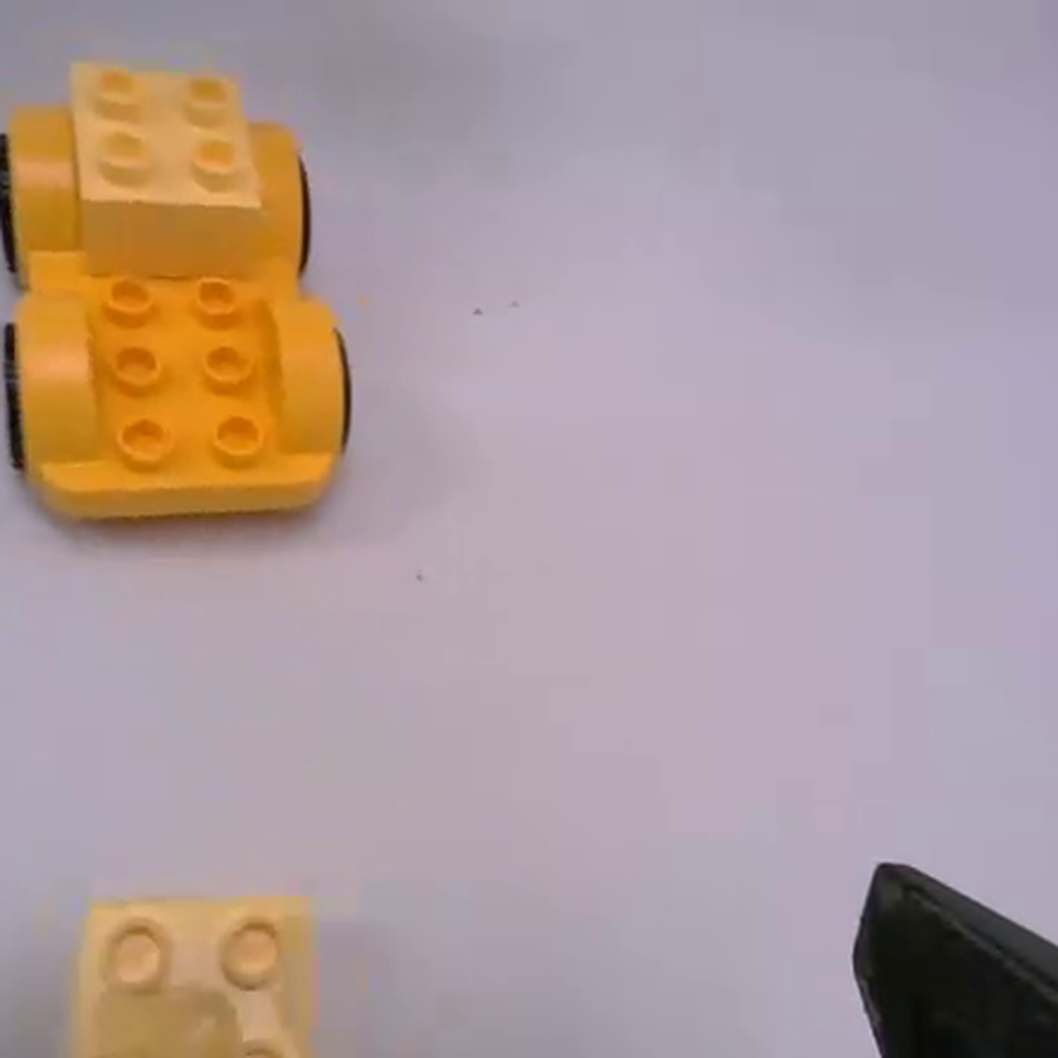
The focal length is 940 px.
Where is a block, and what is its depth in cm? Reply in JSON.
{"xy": [196, 987], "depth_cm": 12.7}
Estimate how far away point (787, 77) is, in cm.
31.2
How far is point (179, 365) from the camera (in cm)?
17.2
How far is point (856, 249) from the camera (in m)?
0.278
